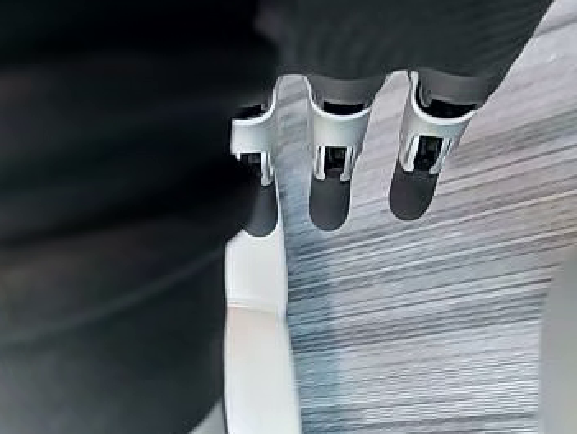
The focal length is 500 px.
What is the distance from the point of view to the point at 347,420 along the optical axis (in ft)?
1.93

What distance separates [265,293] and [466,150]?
0.29 metres

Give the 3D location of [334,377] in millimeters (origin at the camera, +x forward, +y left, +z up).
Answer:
(605, -58, -202)

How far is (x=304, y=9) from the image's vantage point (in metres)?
0.07

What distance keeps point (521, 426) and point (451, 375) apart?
0.09 metres

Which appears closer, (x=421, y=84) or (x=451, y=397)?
(x=421, y=84)

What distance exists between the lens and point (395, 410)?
563 millimetres

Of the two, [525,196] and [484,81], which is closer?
[484,81]

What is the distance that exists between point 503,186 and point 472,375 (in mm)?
213

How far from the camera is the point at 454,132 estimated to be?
139 millimetres

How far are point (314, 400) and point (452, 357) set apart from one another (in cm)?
18.2

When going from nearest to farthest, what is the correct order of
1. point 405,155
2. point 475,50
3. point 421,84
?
1. point 475,50
2. point 421,84
3. point 405,155

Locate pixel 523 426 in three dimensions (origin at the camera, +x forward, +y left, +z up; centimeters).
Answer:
(49.7, -24.7, -22.0)

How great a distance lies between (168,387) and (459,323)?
537 millimetres

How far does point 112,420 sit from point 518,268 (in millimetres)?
544

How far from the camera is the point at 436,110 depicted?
0.13m

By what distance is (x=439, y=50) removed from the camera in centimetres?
8.7

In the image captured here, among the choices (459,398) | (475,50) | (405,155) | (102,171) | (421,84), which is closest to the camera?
(102,171)

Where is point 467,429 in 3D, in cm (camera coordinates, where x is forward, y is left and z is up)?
(52.2, -19.7, -23.5)

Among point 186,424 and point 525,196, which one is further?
point 525,196

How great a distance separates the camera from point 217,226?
0.209 feet

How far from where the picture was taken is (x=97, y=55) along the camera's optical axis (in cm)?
4.8

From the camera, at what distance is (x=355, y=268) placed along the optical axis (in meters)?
0.62
